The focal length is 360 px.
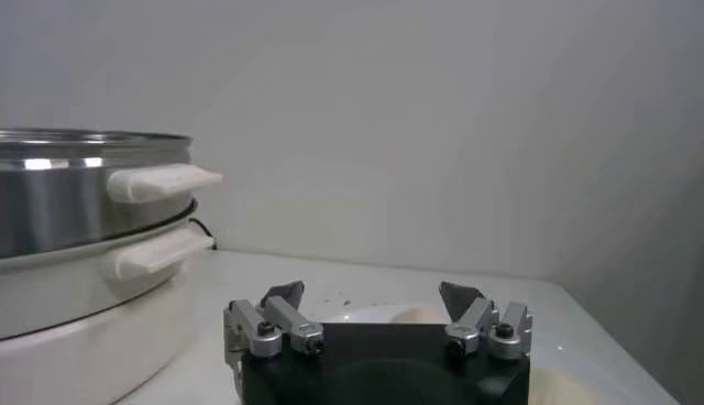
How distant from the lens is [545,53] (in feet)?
1.729

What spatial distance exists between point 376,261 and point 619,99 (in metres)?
0.448

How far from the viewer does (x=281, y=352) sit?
14.4 cm

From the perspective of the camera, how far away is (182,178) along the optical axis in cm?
29.2

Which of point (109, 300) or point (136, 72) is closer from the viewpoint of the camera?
point (109, 300)

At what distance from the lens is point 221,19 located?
60.8cm

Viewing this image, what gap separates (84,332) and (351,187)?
1.384 feet

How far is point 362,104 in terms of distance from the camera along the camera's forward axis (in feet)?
1.933

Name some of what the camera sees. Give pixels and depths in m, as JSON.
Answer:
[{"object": "steamer", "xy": [65, 197], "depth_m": 0.240}]

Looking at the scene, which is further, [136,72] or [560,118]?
[136,72]

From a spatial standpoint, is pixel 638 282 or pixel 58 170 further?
pixel 638 282

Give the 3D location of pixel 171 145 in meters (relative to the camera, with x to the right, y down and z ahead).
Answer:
(-0.165, -0.052, 0.319)

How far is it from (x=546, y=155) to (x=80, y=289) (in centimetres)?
59.3

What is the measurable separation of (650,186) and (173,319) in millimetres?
667

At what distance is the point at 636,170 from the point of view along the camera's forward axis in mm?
538

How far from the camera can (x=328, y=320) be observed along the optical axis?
45.3 centimetres

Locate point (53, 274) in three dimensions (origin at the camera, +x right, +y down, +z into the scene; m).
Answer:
(-0.208, 0.048, 0.245)

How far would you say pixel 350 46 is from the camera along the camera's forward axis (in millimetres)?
577
